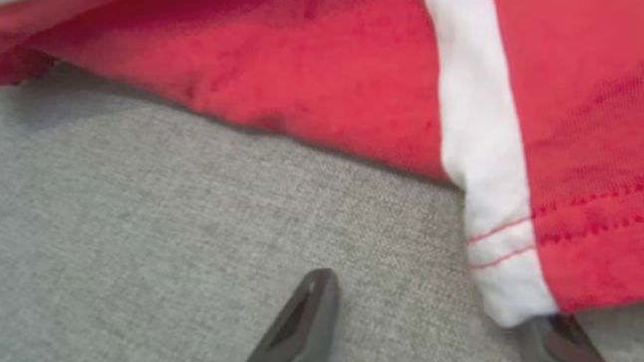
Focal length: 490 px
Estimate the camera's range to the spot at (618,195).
Approximately 7.2 cm.

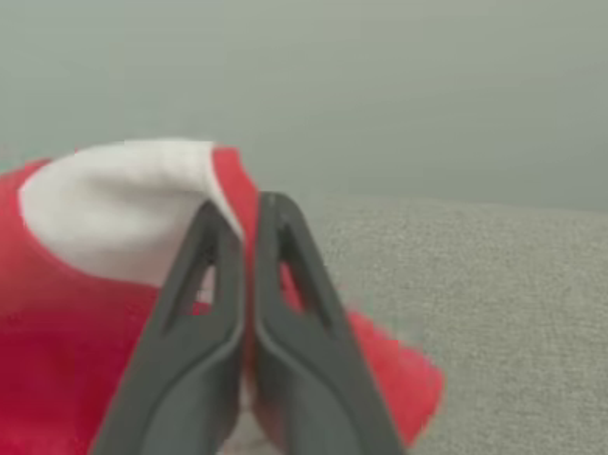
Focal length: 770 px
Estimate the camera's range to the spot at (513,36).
Approximately 60.1 cm.

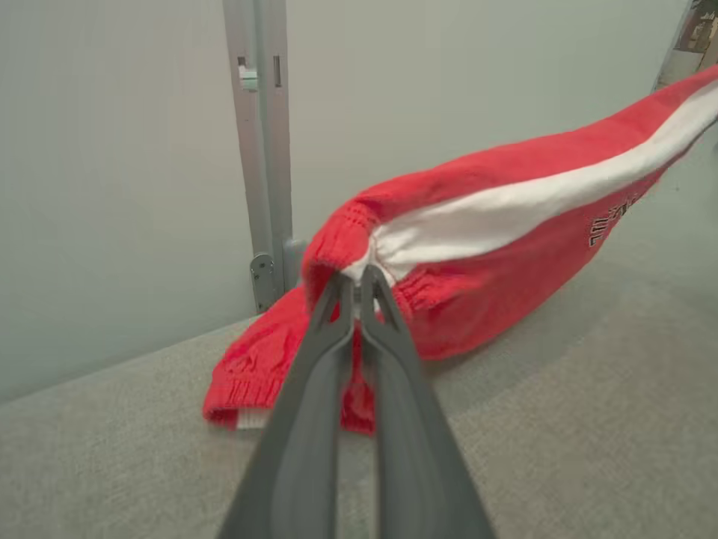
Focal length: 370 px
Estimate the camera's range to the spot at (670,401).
Approximately 22.6 cm.

